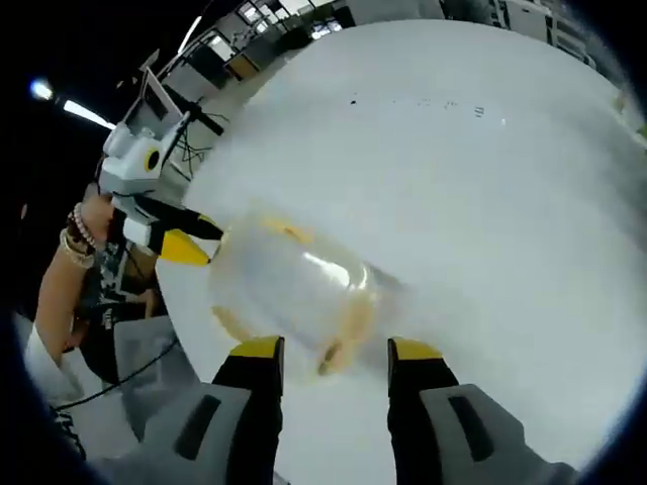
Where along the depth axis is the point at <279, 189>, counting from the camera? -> about 0.324 m
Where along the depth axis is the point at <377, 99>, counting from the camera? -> about 0.294 m
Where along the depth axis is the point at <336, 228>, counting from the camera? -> about 0.252 m
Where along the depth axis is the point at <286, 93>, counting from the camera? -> about 0.462 m
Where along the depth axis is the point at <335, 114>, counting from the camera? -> about 0.328 m
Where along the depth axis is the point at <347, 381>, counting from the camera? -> about 0.190 m
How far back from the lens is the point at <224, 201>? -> about 0.401 m
